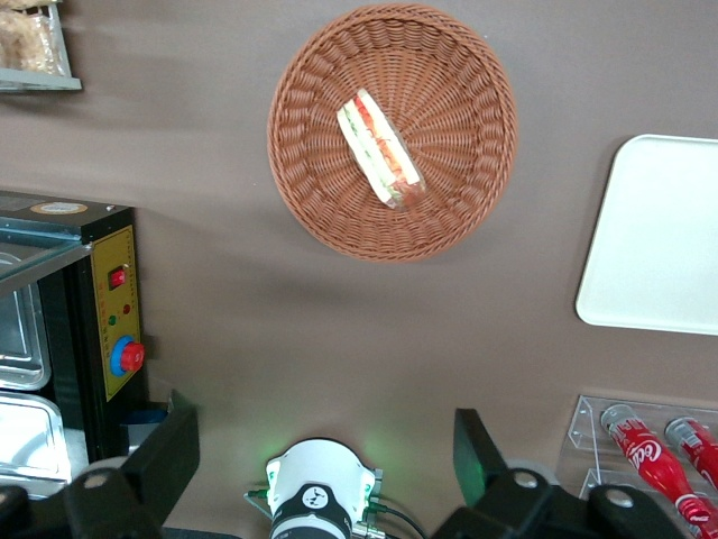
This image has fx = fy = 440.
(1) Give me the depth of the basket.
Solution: ~0.584 meters
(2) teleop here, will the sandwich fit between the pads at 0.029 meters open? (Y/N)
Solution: N
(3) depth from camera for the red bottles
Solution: ~0.608 meters
